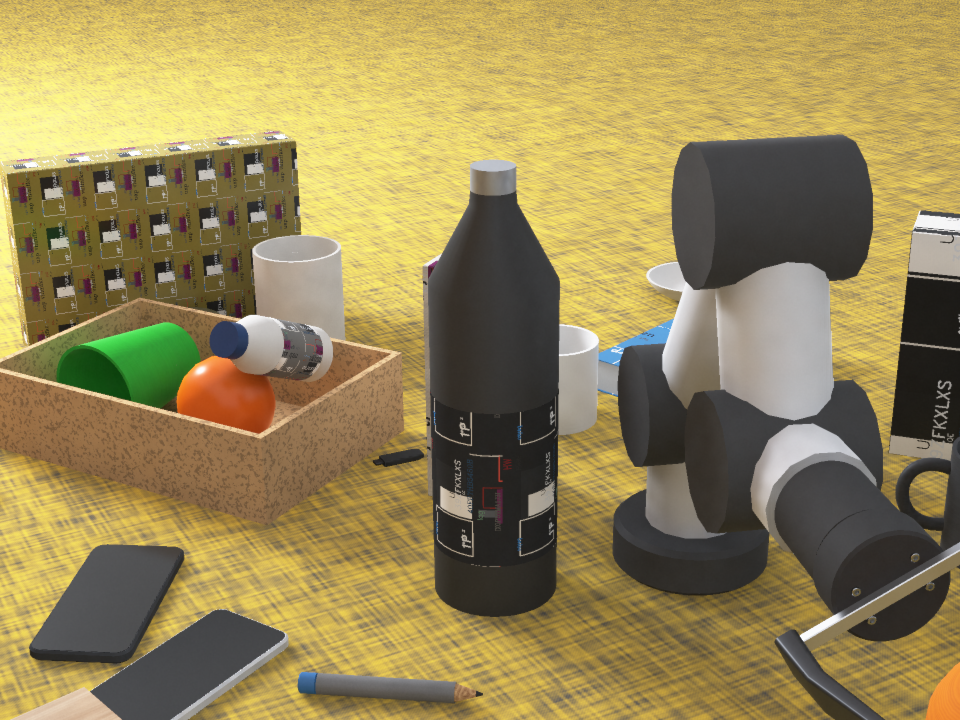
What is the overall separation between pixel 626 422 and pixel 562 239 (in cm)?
79.0

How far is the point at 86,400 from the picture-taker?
3.958ft

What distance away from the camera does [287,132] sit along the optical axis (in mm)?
2370

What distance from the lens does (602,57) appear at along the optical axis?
2.942 metres

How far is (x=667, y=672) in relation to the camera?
3.149ft

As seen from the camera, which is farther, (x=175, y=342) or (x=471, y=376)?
(x=175, y=342)

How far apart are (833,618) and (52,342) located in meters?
0.821

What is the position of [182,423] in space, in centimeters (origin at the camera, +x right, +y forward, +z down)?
(-23.5, 115.9, 5.0)

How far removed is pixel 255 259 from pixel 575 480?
42.2cm

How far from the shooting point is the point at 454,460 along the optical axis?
0.989 meters

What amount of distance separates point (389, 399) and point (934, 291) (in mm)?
465

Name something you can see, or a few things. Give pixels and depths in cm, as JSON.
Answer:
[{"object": "mug", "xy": [301, 282], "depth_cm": 142.4}, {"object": "phone", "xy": [108, 604], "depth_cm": 102.8}]

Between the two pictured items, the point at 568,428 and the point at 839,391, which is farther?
the point at 568,428

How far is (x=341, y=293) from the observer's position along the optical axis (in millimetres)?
1466

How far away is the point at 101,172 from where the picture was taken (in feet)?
4.713

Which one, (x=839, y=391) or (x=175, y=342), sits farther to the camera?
(x=175, y=342)

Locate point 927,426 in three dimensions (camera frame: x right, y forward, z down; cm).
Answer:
(37.7, 123.6, 5.6)

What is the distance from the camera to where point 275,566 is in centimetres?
109.1
